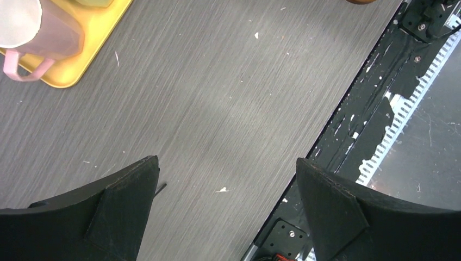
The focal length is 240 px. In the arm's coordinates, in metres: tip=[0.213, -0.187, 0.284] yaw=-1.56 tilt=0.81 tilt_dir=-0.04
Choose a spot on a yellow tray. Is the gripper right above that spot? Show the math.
Yellow tray: pixel (100, 32)
Where the gripper would land: (220, 132)
Gap right in the picture ≈ -0.199 m
Gap up in the picture ≈ 0.168 m
Picture right, in the arm's axes = (cos(yaw), sin(yaw)) = (cos(-1.56), sin(-1.56)) = (0.011, -1.000)
Picture up, in the arm's axes = (-sin(yaw), cos(yaw)) = (1.000, 0.011)
Move = gap right × picture right + gap up × picture up = -0.199 × (0.011, -1.000) + 0.168 × (1.000, 0.011) = (0.166, 0.201) m
Target = tip + move = (0.213, -0.187) + (0.166, 0.201) = (0.379, 0.014) m
Distance to move = √(0.166² + 0.201²) = 0.261 m
Lined up (within 0.02 m)? 0.261 ≥ 0.02, so no
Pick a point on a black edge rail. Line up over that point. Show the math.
Black edge rail: pixel (354, 136)
Where the gripper would land: (220, 132)
Gap right in the picture ≈ 0.248 m
Gap up in the picture ≈ -0.009 m
Picture right, in the arm's axes = (cos(yaw), sin(yaw)) = (cos(-1.56), sin(-1.56)) = (0.011, -1.000)
Picture up, in the arm's axes = (-sin(yaw), cos(yaw)) = (1.000, 0.011)
Move = gap right × picture right + gap up × picture up = 0.248 × (0.011, -1.000) + (-0.009) × (1.000, 0.011) = (-0.006, -0.248) m
Target = tip + move = (0.213, -0.187) + (-0.006, -0.248) = (0.207, -0.435) m
Distance to move = √((-0.006)² + (-0.248)²) = 0.248 m
Lined up before the move (within 0.02 m)? 0.248 ≥ 0.02, so no
